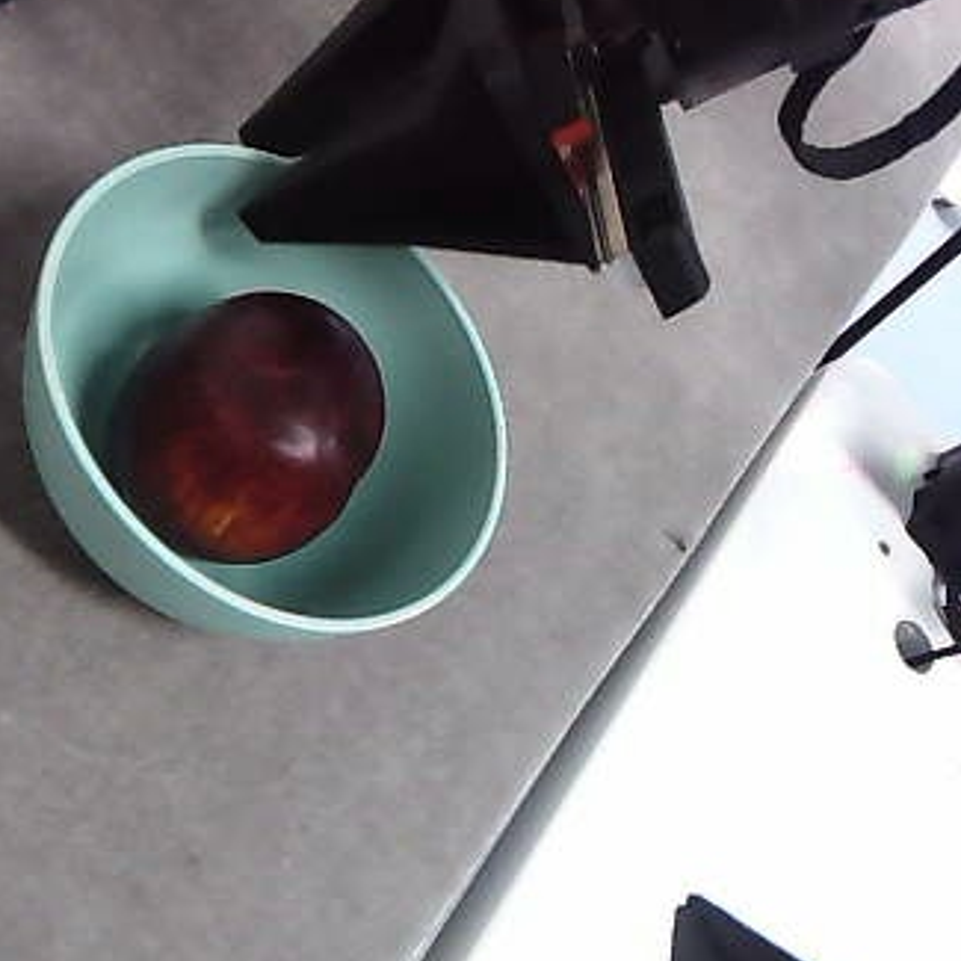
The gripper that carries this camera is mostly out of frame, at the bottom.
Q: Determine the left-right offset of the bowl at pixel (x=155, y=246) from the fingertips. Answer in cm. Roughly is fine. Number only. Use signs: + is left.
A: +4
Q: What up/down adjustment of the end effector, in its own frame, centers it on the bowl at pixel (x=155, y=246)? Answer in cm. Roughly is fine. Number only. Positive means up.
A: +4
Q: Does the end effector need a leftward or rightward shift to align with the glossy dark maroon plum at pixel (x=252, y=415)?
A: left
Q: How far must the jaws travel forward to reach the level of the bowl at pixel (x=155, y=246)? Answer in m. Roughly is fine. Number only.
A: 0.23
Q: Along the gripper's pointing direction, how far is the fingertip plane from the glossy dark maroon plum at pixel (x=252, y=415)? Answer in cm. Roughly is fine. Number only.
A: 18
